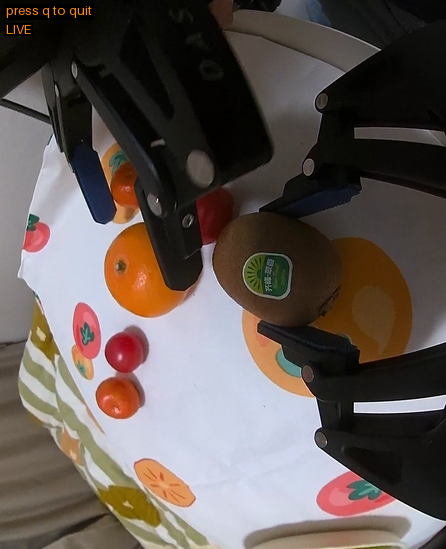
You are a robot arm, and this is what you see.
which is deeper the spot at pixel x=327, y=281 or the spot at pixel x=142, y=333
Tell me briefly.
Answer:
The farther one is the spot at pixel x=142, y=333.
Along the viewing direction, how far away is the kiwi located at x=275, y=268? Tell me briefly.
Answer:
88 mm, roughly.
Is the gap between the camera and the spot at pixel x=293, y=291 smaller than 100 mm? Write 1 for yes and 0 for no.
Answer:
1
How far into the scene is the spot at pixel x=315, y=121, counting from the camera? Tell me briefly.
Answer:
I'd say 112 mm.
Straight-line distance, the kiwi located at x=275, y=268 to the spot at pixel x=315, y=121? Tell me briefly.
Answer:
roughly 100 mm
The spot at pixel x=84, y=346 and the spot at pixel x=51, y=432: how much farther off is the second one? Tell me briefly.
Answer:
Just about 491 mm.
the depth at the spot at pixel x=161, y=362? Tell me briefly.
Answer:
167 mm from the camera.
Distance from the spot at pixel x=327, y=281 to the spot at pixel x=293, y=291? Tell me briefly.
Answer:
It comes to 15 mm.
